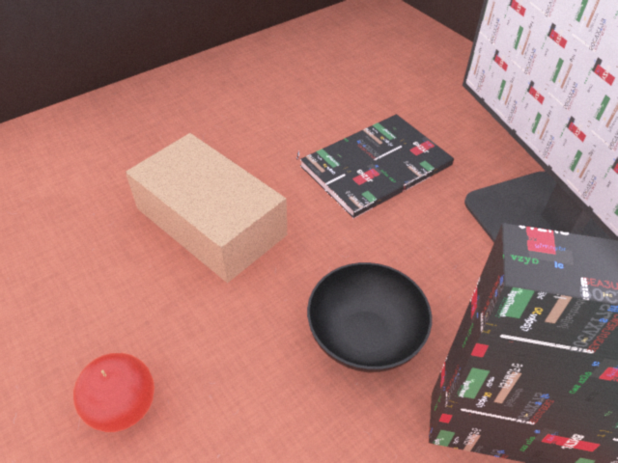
### Quick one: depth of the box at (209, 204) in millimetres?
735 mm

### Give me the range from the camera to the book at (376, 164). Measure in millimetres.
883 mm

### Find the distance between the bowl at (369, 316) and the camera. Measure in millimetres.
710 mm

### I'd like the distance from the camera to the surface at (68, 368). Measure in millimetres.
664 mm

### Seen from the camera, which is farther off, the surface at (490, 129) or the surface at (260, 224)?
the surface at (490, 129)

### Let me know the depth of the surface at (306, 67). Measure in millimetres.
1088 mm

### Is the surface at (483, 209) or the surface at (281, 131) the nearer one?
the surface at (483, 209)

